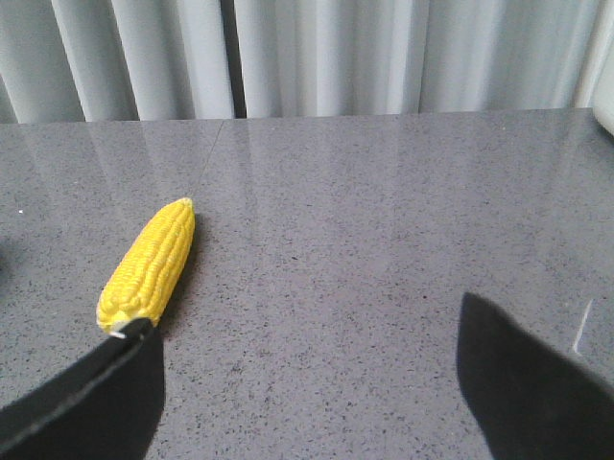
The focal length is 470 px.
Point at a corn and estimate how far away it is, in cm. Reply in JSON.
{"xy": [139, 287], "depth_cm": 35.6}
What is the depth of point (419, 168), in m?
0.60
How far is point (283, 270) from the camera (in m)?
0.44
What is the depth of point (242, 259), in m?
0.46
